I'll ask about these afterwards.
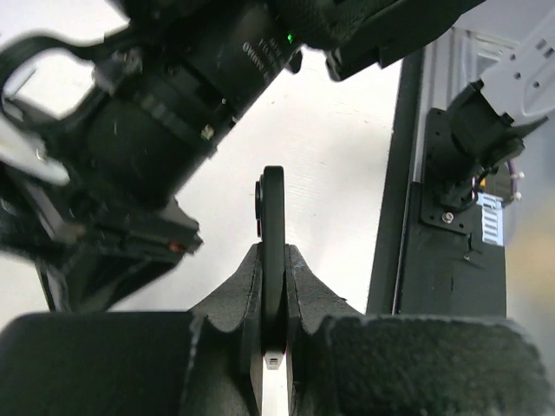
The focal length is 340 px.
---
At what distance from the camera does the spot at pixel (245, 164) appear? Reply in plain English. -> The camera is separated from the spot at pixel (245, 164) by 18.0 inches.
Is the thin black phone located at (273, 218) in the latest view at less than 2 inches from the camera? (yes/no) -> No.
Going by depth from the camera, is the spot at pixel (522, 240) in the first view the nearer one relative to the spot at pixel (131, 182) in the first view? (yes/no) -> No.
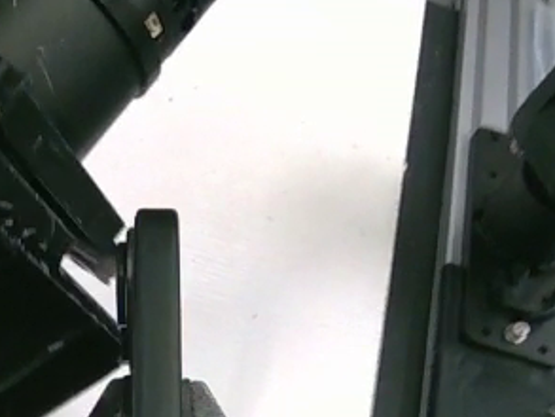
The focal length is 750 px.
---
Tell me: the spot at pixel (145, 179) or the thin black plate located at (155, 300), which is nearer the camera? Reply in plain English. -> Between the spot at pixel (145, 179) and the thin black plate located at (155, 300), the one that comes first in depth is the thin black plate located at (155, 300).
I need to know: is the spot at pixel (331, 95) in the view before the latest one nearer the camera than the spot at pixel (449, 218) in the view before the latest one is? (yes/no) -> No.
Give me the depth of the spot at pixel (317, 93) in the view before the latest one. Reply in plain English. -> Seen from the camera, the spot at pixel (317, 93) in the view before the latest one lies at a depth of 20.5 inches.
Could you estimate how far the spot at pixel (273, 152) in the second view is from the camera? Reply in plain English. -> Judging by eye, the spot at pixel (273, 152) in the second view is 22.0 inches from the camera.
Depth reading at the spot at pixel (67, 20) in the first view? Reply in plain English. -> Along the camera's viewing axis, the spot at pixel (67, 20) in the first view is 20.6 inches out.
